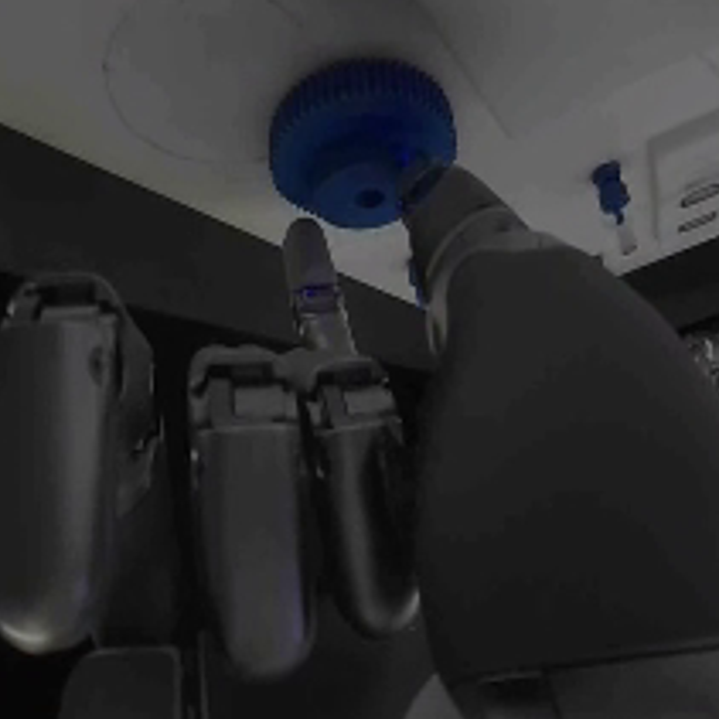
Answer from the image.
| the surface at (707, 56)–the surface at (308, 1) distance | 5.3 in |
| camera-to-surface at (110, 230) distance | 6.9 in |
| measured depth of the surface at (308, 1) | 3.9 in |
| the surface at (277, 22) observed depth | 4.0 in |
| the surface at (707, 56) observed depth | 4.5 in |
